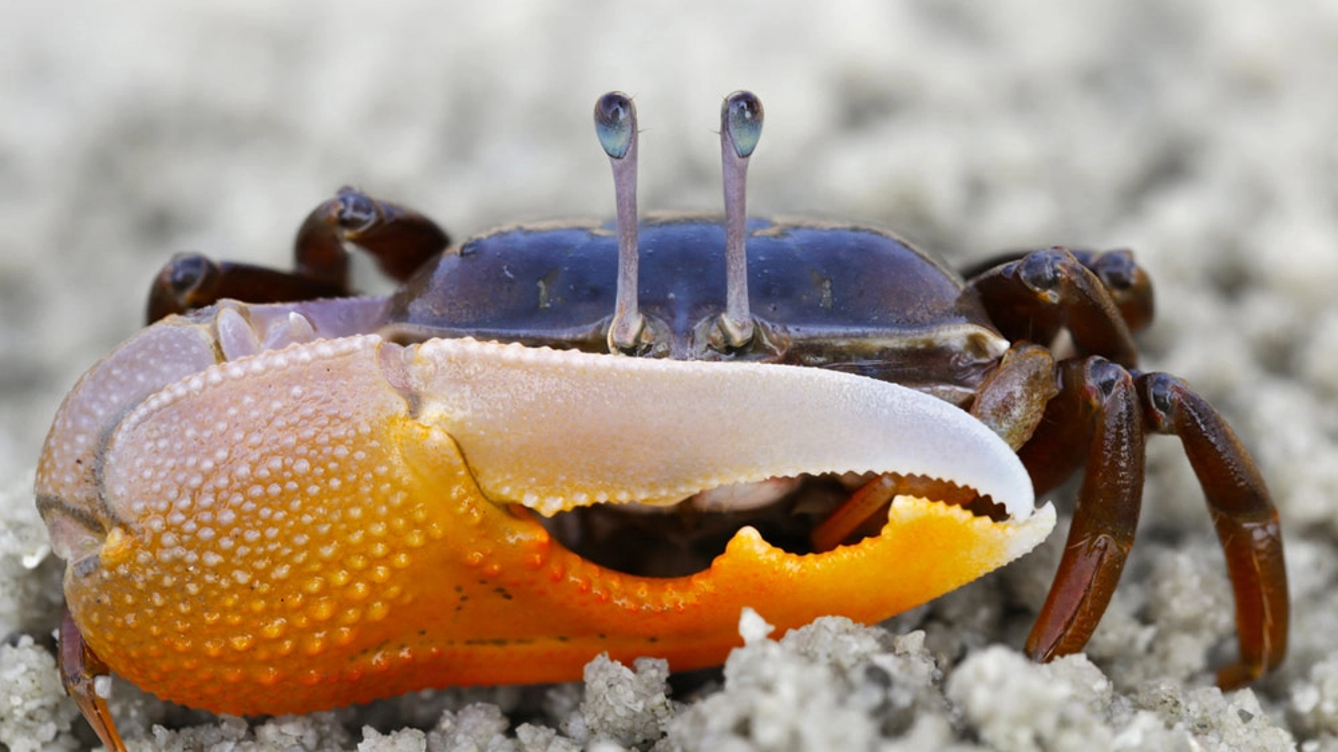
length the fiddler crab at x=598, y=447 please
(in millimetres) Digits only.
38
